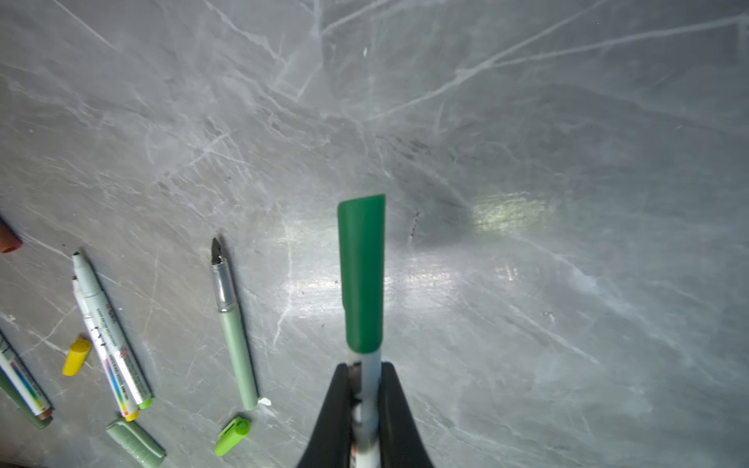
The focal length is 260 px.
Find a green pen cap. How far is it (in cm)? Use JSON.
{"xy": [370, 233], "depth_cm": 6.4}
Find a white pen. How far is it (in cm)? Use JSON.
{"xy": [97, 303], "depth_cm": 19.1}
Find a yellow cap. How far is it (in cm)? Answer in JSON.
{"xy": [82, 346], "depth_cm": 21.4}
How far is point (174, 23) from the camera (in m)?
0.126
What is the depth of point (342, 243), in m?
0.066
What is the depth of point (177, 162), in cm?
14.9
